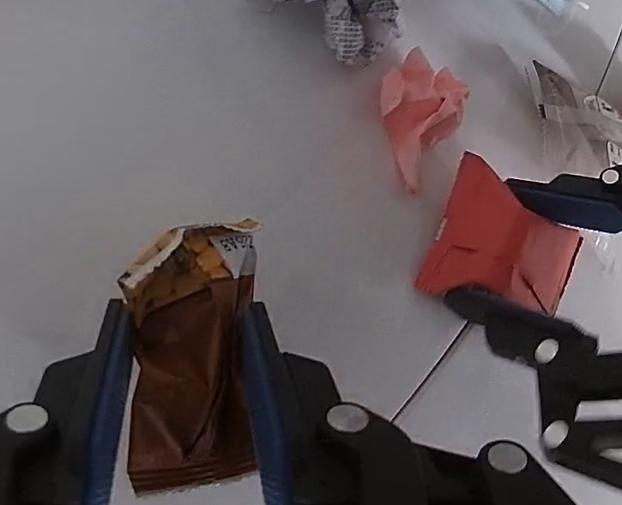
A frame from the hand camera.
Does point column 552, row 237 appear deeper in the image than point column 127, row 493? yes
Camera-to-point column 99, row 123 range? Somewhere near 0.157 m.
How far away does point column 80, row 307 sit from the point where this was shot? I'd say 0.143 m.
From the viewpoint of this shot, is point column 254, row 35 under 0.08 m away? no
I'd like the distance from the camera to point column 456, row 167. I'd say 0.219 m.
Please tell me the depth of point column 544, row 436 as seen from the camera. I'd say 0.139 m.
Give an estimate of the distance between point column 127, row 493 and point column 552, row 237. I get 0.175 m.
